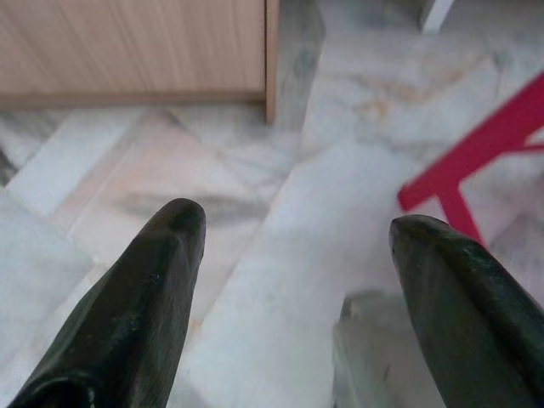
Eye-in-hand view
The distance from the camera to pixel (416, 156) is 0.656 m.
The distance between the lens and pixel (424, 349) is 0.082 m.
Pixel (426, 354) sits 0.081 m from the camera.
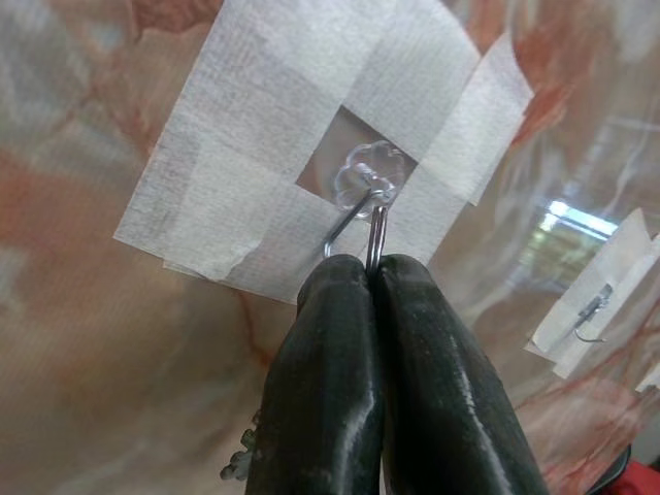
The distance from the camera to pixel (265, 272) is 0.112 m.
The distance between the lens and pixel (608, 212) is 0.199 m.
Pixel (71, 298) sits 0.090 m from the camera.
